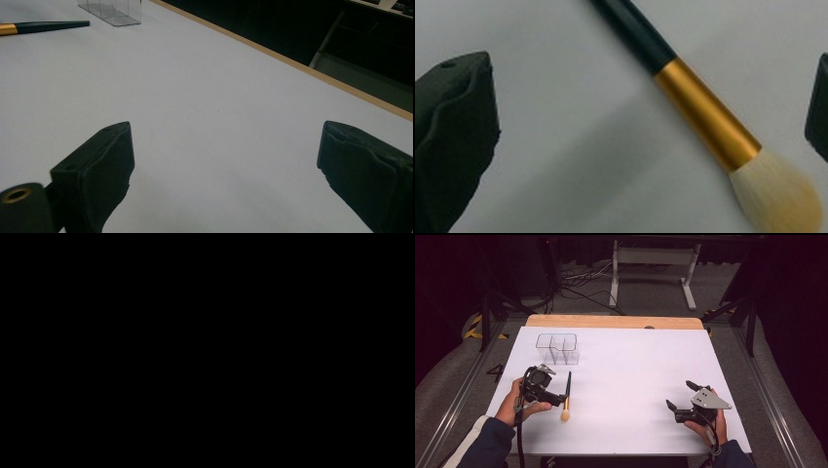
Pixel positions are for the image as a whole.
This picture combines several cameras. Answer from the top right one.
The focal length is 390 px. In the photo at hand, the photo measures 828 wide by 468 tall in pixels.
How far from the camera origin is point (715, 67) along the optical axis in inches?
6.25

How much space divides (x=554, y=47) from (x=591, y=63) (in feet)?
0.05

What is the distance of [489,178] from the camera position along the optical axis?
149mm

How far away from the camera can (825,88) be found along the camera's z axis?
89 mm

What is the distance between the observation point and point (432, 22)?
15.5 cm

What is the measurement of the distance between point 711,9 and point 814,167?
77mm

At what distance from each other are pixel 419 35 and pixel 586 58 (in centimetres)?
6.7

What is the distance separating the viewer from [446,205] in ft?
0.25

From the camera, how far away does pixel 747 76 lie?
0.522 feet

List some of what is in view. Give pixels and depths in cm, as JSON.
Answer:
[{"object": "brush", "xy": [642, 36], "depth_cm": 15.4}]

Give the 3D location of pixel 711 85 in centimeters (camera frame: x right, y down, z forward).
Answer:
(3.7, -1.3, 15.8)

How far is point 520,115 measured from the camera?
0.15 meters

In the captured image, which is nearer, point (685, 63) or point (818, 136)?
point (818, 136)

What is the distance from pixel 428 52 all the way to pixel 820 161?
0.532 ft

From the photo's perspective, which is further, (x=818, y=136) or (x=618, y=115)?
(x=618, y=115)

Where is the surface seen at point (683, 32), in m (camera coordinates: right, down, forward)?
(0.026, -0.035, 0.160)

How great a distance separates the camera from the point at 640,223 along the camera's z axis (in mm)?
150

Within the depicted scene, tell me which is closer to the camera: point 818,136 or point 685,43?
point 818,136
